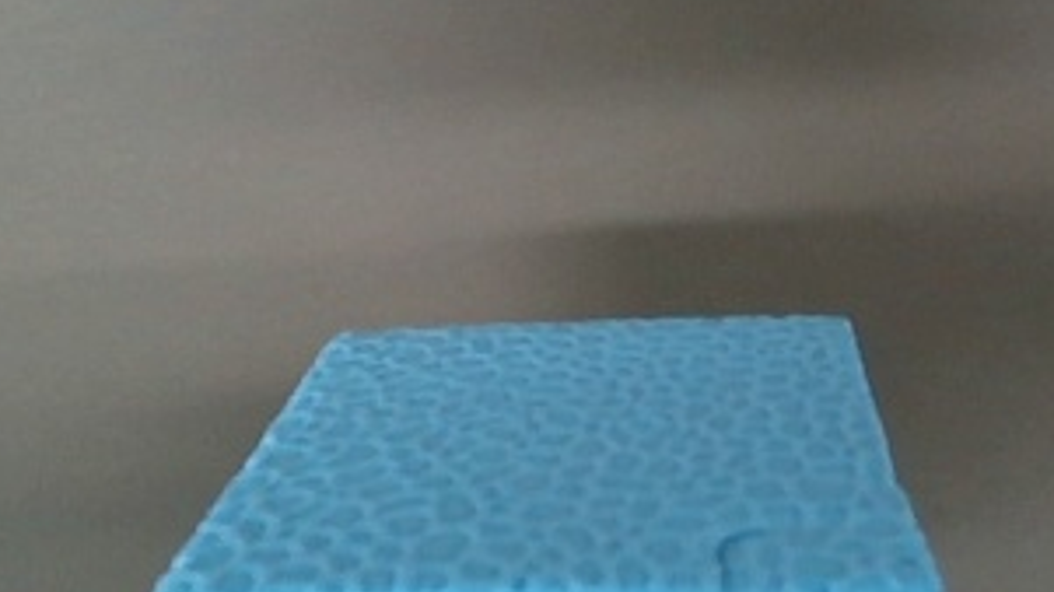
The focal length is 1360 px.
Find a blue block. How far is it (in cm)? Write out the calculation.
Pixel: (527, 572)
Edges: (162, 584), (936, 575)
Apparent span = √((936 - 162)² + (584 - 575)²) = 774 px
True span ≈ 5.8 cm
Distance from the camera = focal length × true span / apparent span = 1360 × 5.8 / 774 = 10.2 cm
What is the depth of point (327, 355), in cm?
14.4
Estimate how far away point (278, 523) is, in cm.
10.9
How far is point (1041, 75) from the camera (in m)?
0.227
